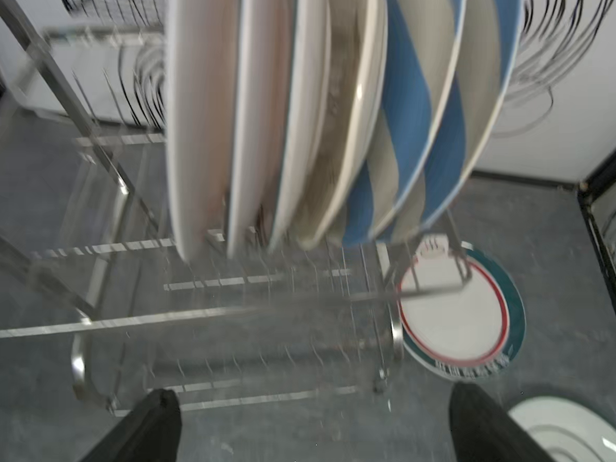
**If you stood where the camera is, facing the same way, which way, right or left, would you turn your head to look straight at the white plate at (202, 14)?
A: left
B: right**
A

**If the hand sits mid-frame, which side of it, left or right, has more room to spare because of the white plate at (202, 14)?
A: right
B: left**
A

